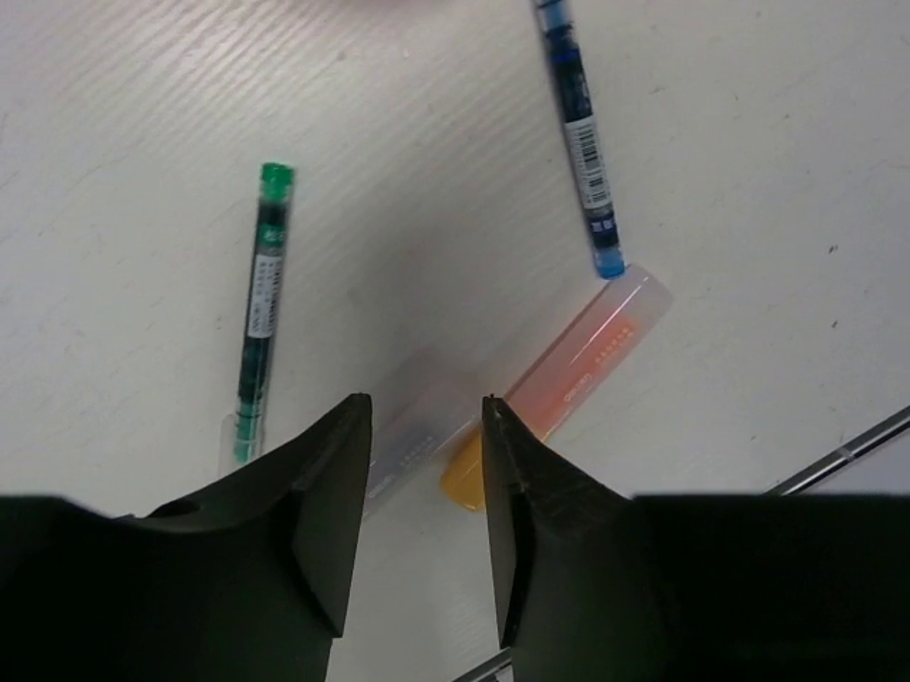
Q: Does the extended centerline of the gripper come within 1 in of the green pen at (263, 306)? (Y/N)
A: N
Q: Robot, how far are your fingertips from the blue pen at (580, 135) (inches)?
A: 4.1 in
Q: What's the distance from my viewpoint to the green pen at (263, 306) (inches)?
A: 7.5 in
